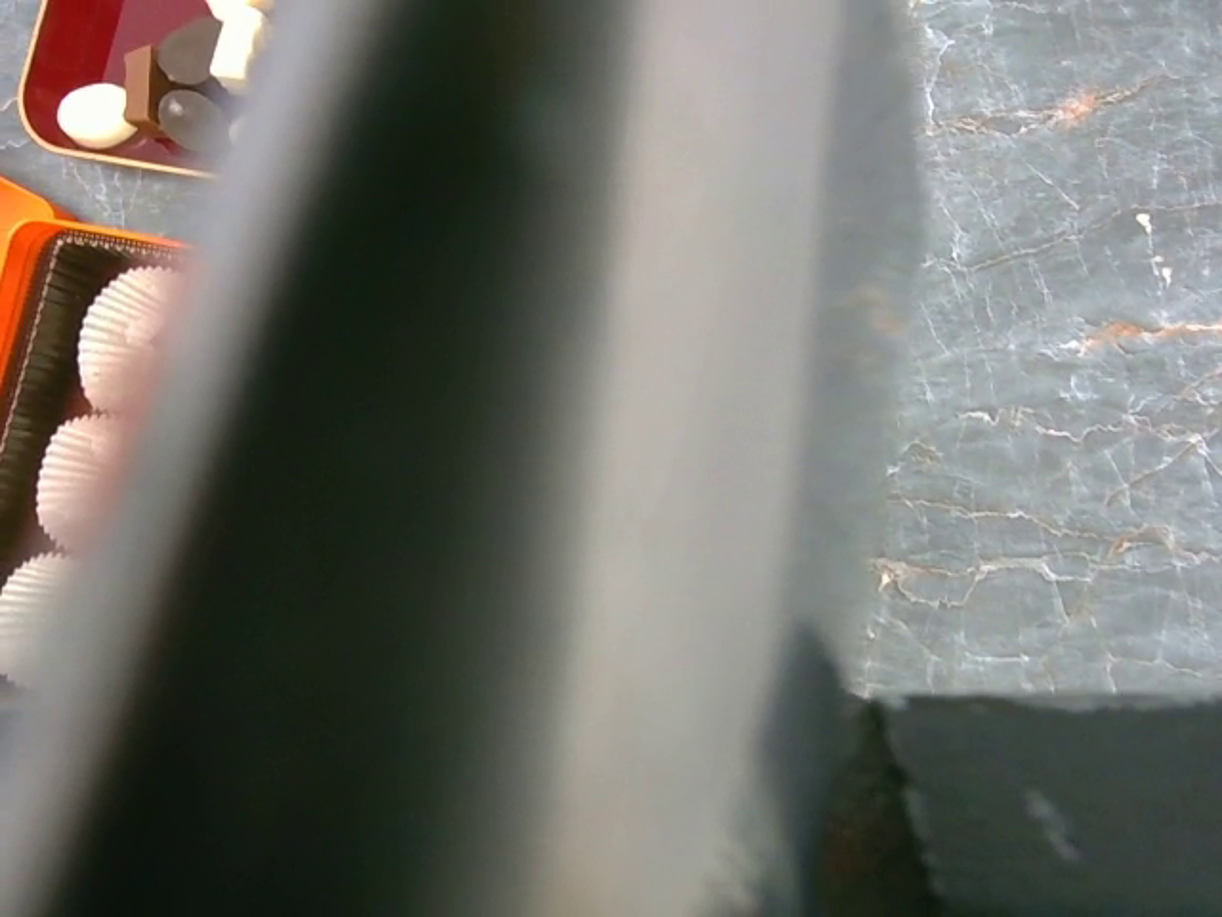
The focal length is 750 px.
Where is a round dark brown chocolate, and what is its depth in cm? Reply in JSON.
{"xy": [193, 119], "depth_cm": 34.1}
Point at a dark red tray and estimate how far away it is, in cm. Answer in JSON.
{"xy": [83, 37], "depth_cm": 36.3}
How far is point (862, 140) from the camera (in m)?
0.327
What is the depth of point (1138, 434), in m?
0.304
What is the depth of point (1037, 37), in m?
0.324
